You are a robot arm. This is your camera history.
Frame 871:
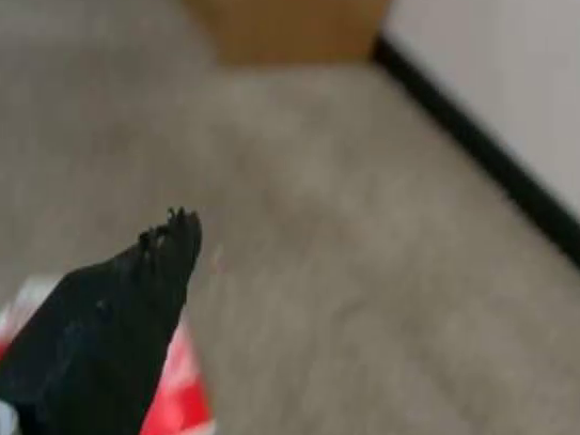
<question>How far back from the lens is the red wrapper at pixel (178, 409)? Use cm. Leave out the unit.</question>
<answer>37</answer>
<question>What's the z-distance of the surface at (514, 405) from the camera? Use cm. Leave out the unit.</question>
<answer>50</answer>
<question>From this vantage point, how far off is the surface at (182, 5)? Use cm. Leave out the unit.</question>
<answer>85</answer>
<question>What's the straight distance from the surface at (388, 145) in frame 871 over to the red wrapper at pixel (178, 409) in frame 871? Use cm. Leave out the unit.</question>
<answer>50</answer>
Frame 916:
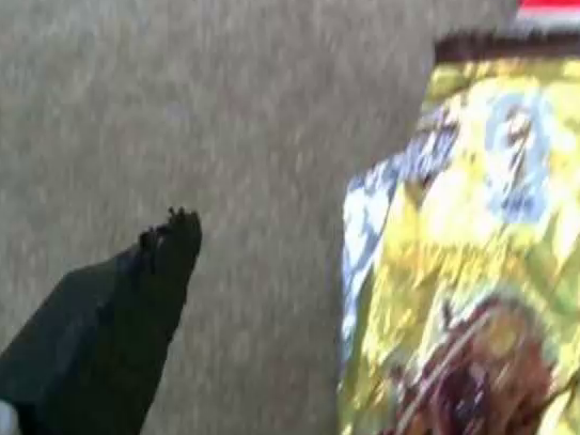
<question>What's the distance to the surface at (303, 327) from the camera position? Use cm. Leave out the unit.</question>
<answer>17</answer>
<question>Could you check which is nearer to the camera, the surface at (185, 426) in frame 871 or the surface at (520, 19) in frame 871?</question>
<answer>surface at (185, 426) in frame 871</answer>
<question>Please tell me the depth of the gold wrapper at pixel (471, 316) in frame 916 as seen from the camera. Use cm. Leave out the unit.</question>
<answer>15</answer>
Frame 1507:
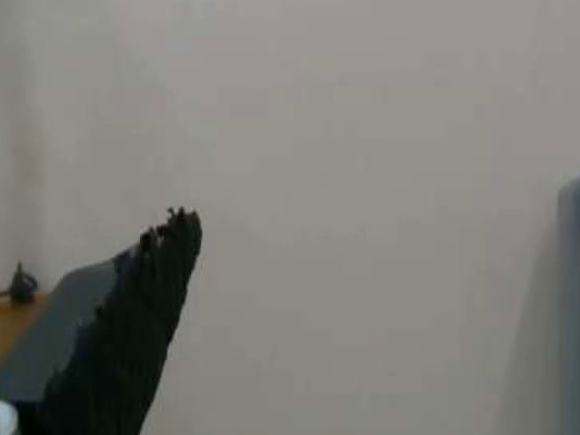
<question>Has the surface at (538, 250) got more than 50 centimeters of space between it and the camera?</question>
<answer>yes</answer>
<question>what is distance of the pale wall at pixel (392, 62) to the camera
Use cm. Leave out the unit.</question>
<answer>82</answer>
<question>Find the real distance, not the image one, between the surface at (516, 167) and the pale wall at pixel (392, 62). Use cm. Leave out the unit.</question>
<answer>23</answer>
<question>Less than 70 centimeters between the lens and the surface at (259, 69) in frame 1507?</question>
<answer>no</answer>
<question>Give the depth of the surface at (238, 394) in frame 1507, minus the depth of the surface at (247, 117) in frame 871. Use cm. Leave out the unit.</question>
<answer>19</answer>
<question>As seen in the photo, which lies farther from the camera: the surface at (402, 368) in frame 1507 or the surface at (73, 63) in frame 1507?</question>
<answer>surface at (73, 63) in frame 1507</answer>
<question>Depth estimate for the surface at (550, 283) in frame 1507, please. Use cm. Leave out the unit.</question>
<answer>74</answer>
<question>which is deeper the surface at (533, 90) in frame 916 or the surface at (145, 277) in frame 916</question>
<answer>surface at (533, 90) in frame 916</answer>
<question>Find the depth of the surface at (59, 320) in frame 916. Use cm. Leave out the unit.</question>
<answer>9</answer>
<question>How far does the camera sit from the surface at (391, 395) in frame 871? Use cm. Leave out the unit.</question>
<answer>46</answer>
